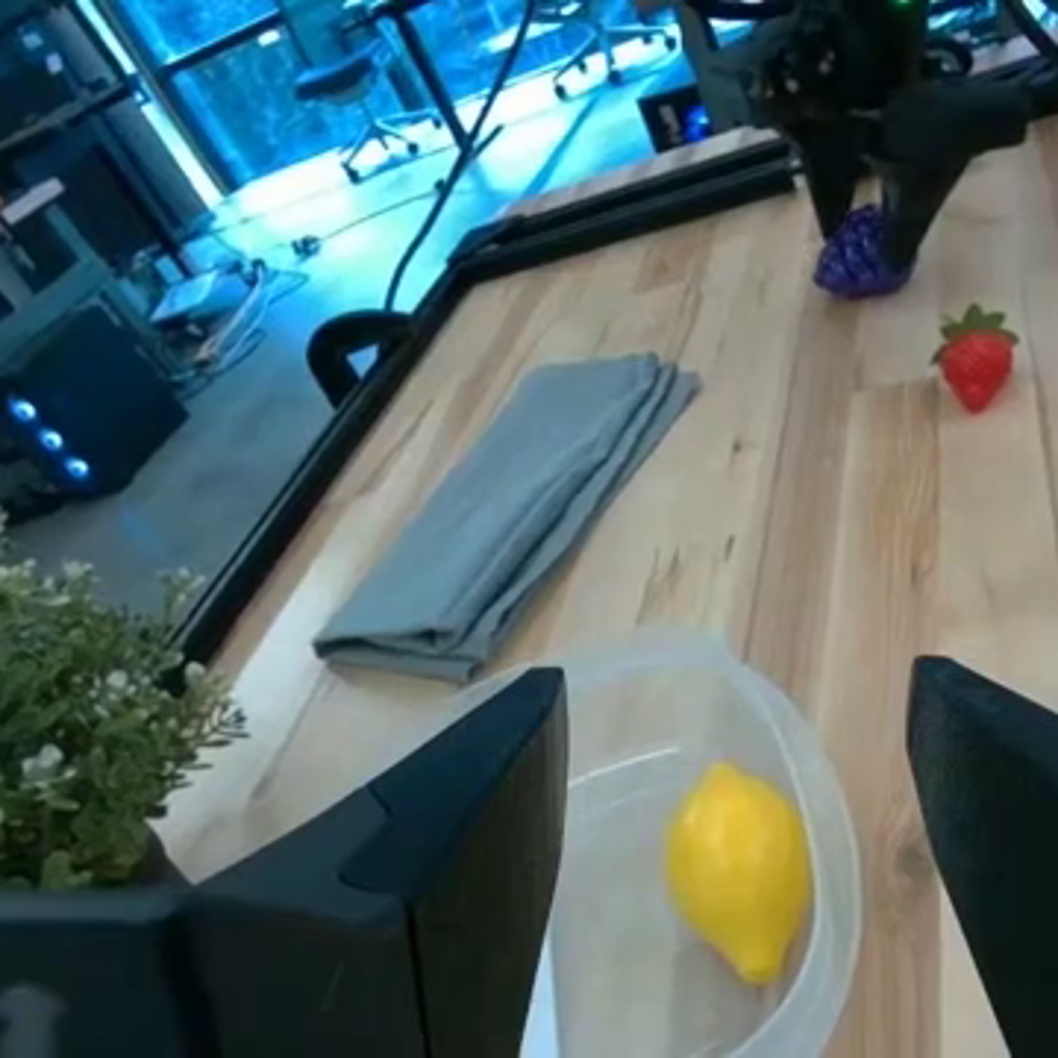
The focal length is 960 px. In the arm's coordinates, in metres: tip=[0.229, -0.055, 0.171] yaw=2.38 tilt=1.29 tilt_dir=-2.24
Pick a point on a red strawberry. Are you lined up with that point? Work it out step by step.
Red strawberry: at (977, 342)
Spot straight below the gripper: below the image
Offset right in the image ≈ 0.100 m
Offset up in the image ≈ 0.328 m
Image right, in the arm's axes = (cos(yaw), sin(yaw)) = (cos(2.38), sin(2.38)) = (-0.724, 0.690)
Image up, in the arm's axes = (-sin(yaw), cos(yaw)) = (-0.690, -0.724)
Move = offset right · image right + offset up · image up = 0.100 · (-0.724, 0.690) + 0.328 · (-0.690, -0.724) = (-0.299, -0.168) m
New position = tip + move = (0.229, -0.055) + (-0.299, -0.168) = (-0.070, -0.223) m
Length of the move = √((-0.299)² + (-0.168)²) = 0.343 m
Lined up (within 0.02 m)? 0.343 ≥ 0.02, so no
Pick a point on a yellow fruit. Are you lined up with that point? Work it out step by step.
Yellow fruit: at (736, 833)
Spot straight below the gripper: below the image
Offset right in the image ≈ -0.033 m
Offset up in the image ≈ 0.089 m
Image right, in the arm's axes = (cos(yaw), sin(yaw)) = (cos(2.38), sin(2.38)) = (-0.724, 0.690)
Image up, in the arm's axes = (-sin(yaw), cos(yaw)) = (-0.690, -0.724)
Move = offset right · image right + offset up · image up = -0.033 · (-0.724, 0.690) + 0.089 · (-0.690, -0.724) = (-0.038, -0.087) m
New position = tip + move = (0.229, -0.055) + (-0.038, -0.087) = (0.191, -0.142) m
Length of the move = √((-0.038)² + (-0.087)²) = 0.095 m
Lined up (within 0.02 m)? 0.095 ≥ 0.02, so no
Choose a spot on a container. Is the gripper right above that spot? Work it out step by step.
Container: at (677, 709)
Spot straight below the gripper: below the image
Offset right in the image ≈ -0.059 m
Offset up in the image ≈ 0.175 m
Image right, in the arm's axes = (cos(yaw), sin(yaw)) = (cos(2.38), sin(2.38)) = (-0.724, 0.690)
Image up, in the arm's axes = (-sin(yaw), cos(yaw)) = (-0.690, -0.724)
Move = offset right · image right + offset up · image up = -0.059 · (-0.724, 0.690) + 0.175 · (-0.690, -0.724) = (-0.078, -0.167) m
New position = tip + move = (0.229, -0.055) + (-0.078, -0.167) = (0.151, -0.222) m
Length of the move = √((-0.078)² + (-0.167)²) = 0.184 m
Lined up (within 0.02 m)? 0.184 ≥ 0.02, so no
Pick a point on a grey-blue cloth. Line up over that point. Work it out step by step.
Grey-blue cloth: at (430, 615)
Spot straight below the gripper: below the image
Offset right in the image ≈ -0.172 m
Offset up in the image ≈ 0.256 m
Image right, in the arm's axes = (cos(yaw), sin(yaw)) = (cos(2.38), sin(2.38)) = (-0.724, 0.690)
Image up, in the arm's axes = (-sin(yaw), cos(yaw)) = (-0.690, -0.724)
Move = offset right · image right + offset up · image up = -0.172 · (-0.724, 0.690) + 0.256 · (-0.690, -0.724) = (-0.052, -0.304) m
New position = tip + move = (0.229, -0.055) + (-0.052, -0.304) = (0.177, -0.359) m
Length of the move = √((-0.052)² + (-0.304)²) = 0.308 m
Lined up already (within 0.02 m)? 0.308 ≥ 0.02, so no
